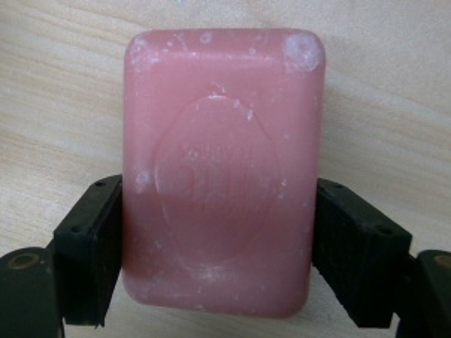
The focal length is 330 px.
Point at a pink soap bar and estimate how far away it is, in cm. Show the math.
Position in the image: (224, 85)
Edges: (210, 310), (227, 31)
Span in the image = √((227 − 210)² + (310 − 31)²) = 280 px
Real span ≈ 6.4 cm
Distance from the camera = focal length × real span ÷ span in the image = 330 × 6.4 ÷ 280 = 7.5 cm
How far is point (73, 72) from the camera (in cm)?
11.7
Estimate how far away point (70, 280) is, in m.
0.07
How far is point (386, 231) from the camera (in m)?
0.07
